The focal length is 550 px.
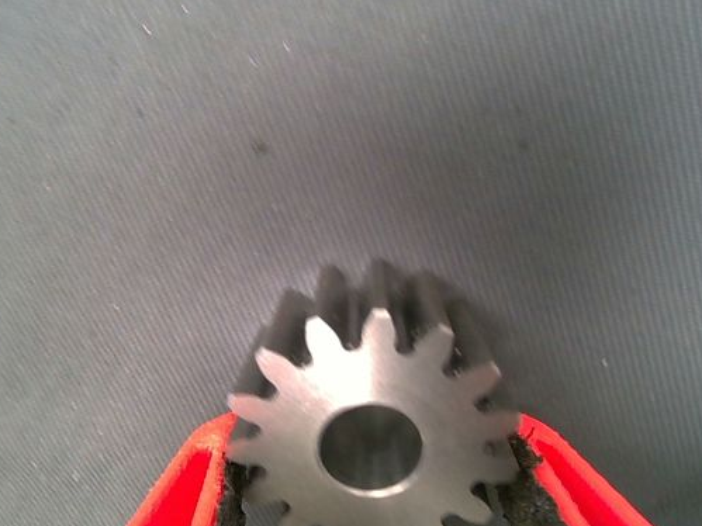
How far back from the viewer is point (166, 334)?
0.314 feet

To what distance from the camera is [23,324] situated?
0.10 metres

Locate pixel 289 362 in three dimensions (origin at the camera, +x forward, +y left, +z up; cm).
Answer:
(7.5, 0.9, -1.4)

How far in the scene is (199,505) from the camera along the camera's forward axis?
2.68 inches

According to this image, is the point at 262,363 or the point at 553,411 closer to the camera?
the point at 262,363

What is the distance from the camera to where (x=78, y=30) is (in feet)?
0.27

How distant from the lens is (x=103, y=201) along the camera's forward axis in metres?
0.09

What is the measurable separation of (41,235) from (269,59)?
1.94 inches

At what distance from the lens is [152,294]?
0.09 m

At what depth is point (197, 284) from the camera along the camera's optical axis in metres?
0.09

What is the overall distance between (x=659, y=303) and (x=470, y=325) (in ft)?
0.11

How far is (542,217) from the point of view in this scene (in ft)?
0.30

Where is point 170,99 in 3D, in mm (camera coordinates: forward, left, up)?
(86, 28, 26)

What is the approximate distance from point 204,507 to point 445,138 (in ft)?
0.21

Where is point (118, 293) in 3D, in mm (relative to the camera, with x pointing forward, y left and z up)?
(94, 41, -5)

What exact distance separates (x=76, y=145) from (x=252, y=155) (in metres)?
0.03

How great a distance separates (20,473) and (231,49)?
3.66 inches

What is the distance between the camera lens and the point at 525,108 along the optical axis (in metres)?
0.09

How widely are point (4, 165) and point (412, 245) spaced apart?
0.07 metres
